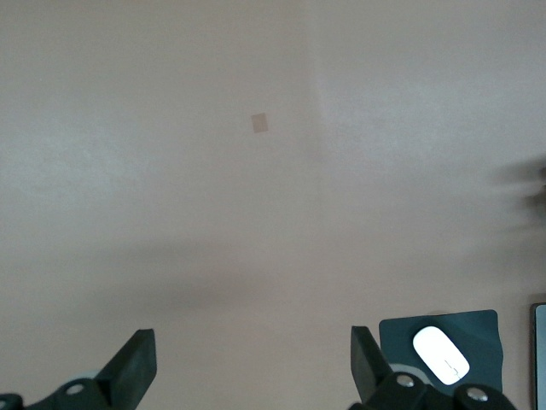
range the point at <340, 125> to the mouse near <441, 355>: 0.421 meters
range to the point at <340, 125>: 0.542 meters
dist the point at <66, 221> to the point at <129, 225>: 0.109 meters
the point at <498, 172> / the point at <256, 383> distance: 0.551 meters
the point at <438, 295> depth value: 0.567 meters
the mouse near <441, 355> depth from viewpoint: 0.553 meters
